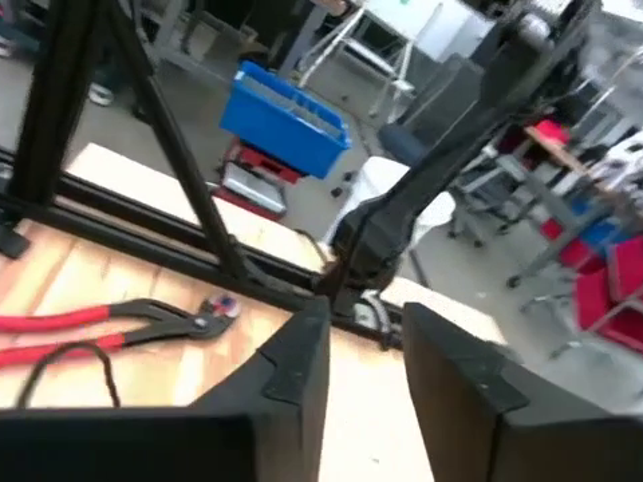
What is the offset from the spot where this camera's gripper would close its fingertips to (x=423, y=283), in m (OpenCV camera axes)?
(0.610, 0.238, 2.517)

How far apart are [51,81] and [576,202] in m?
3.68

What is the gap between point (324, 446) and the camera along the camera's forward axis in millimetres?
422

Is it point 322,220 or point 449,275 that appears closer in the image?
point 322,220

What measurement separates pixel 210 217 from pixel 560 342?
10.561ft

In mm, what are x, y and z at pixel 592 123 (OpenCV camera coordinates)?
(2746, -1187, 4323)

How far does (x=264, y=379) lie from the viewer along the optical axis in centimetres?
6.5

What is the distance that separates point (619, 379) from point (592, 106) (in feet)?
9.03

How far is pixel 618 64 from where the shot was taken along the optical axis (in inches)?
174.04

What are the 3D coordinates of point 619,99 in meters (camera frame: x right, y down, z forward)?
(3.080, -1.461, 4.404)

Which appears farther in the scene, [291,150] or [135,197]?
[291,150]

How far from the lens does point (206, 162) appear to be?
215.9 cm

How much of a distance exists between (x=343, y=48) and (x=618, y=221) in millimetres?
3106

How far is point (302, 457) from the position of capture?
62 mm

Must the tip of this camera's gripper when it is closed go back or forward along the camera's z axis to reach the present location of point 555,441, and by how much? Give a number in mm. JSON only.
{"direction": "back", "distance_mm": 62}

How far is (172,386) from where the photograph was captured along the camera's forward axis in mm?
383

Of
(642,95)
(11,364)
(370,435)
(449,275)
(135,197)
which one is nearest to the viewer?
(11,364)

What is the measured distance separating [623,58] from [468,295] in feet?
11.37

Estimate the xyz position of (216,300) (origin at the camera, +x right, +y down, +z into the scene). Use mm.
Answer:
(-116, 66, 479)

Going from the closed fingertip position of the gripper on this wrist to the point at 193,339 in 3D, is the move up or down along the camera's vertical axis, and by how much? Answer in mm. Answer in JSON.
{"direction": "down", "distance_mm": 79}

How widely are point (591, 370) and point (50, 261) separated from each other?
3.47 meters

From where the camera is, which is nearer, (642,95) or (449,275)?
(449,275)

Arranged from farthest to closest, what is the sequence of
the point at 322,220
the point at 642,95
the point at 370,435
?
the point at 642,95
the point at 322,220
the point at 370,435

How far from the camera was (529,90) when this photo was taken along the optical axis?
42.3cm

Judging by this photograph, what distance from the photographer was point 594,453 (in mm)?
42

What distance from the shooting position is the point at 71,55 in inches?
13.82

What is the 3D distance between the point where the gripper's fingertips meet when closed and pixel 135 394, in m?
0.32
